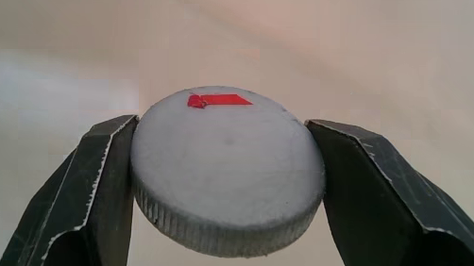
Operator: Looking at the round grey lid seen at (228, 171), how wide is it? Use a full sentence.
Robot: The round grey lid seen at (228, 171) is roughly 1.7 inches across.
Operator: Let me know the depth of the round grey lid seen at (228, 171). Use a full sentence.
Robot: The estimated depth of the round grey lid seen at (228, 171) from the camera is 3.2 inches.
